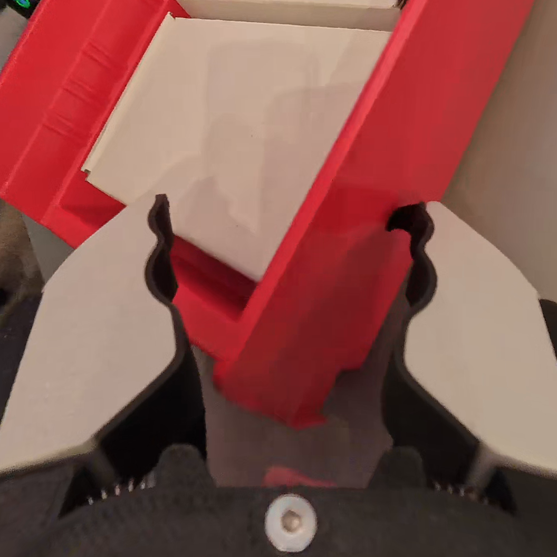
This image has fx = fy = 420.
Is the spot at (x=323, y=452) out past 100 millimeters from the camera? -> yep
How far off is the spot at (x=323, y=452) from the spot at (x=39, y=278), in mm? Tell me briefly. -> Estimated: 1748 millimeters.
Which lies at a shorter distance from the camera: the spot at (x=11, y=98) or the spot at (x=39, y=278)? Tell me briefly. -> The spot at (x=11, y=98) is closest.
